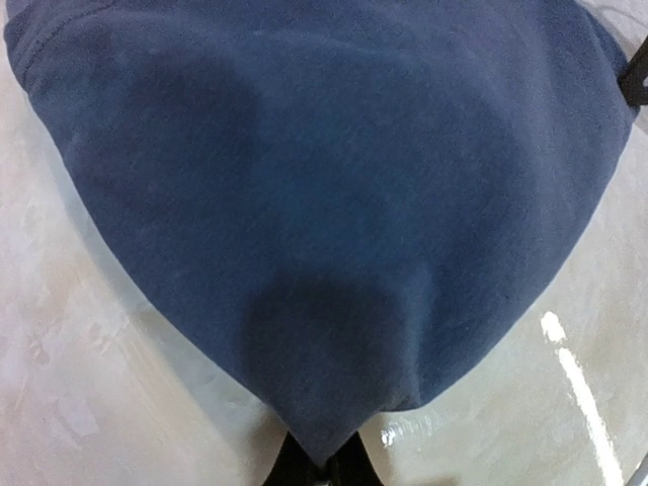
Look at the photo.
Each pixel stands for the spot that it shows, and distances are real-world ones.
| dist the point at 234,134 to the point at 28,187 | 85 mm |
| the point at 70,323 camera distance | 92 mm |
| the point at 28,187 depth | 97 mm |
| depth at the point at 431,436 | 99 mm |
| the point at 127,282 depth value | 97 mm |
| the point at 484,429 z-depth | 101 mm |
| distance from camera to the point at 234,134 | 105 mm |
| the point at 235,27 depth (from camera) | 109 mm |
